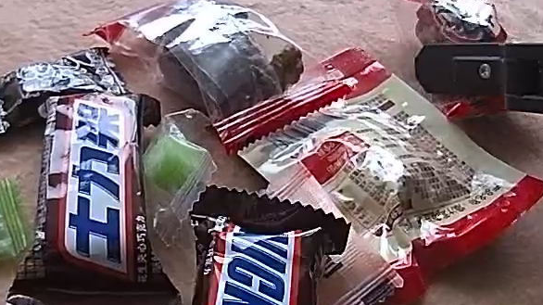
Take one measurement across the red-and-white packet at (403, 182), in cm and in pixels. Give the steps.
Real span ~ 7.6 cm
Edge pixels: (294, 86), (478, 248)
Span in pixels = sqrt((478 - 294)**2 + (248 - 86)**2) = 245 px
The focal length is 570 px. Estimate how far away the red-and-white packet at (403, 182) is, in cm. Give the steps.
Distance = focal length * real span / span in pixels = 570 * 7.6 / 245 = 17.7 cm
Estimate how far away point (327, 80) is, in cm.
18.9
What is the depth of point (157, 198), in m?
0.15
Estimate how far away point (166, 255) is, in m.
0.15
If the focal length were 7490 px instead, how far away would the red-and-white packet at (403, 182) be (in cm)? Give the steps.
Distance = focal length * real span / span in pixels = 7490 * 7.6 / 245 = 232.3 cm
